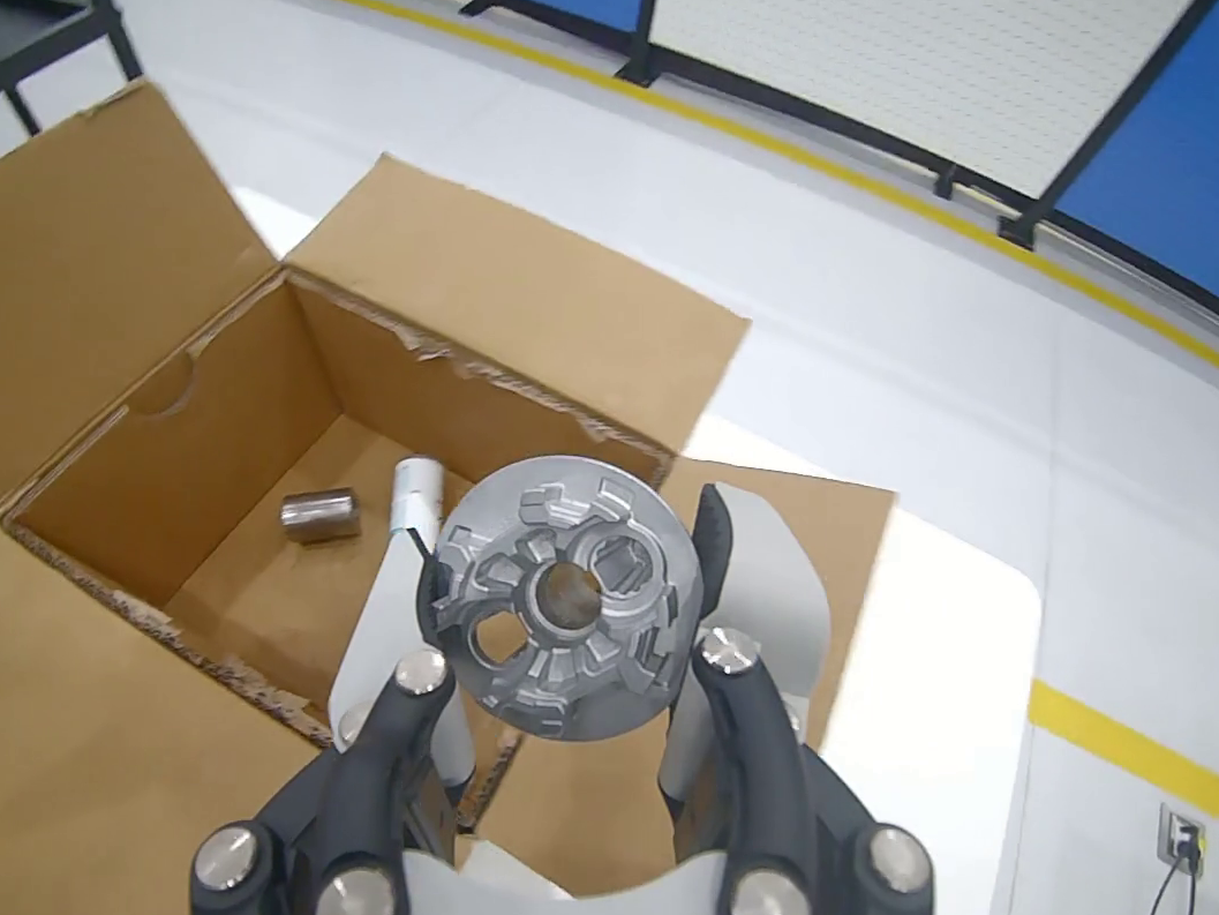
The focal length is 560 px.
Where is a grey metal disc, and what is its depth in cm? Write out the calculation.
Location: (559, 637)
Opposite edges: (527, 733), (595, 462)
Size in the image = sqrt((595 - 527)**2 + (733 - 462)**2) = 279 px
Actual size ~ 5.4 cm
Distance from the camera = focal length * actual size / size in the image = 560 * 5.4 / 279 = 10.8 cm
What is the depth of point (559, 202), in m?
1.676
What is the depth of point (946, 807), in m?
0.416
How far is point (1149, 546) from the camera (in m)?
1.362
